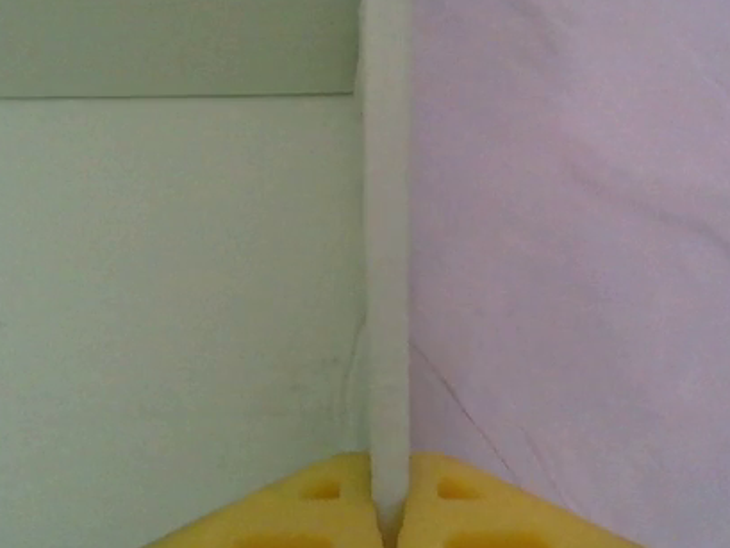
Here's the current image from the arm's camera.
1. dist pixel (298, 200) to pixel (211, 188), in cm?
1.6
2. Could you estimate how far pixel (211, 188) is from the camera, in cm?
12.3
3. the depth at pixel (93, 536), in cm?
12.3
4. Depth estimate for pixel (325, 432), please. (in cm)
12.2
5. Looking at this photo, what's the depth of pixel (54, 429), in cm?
12.3
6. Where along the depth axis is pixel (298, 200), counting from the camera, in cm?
12.3
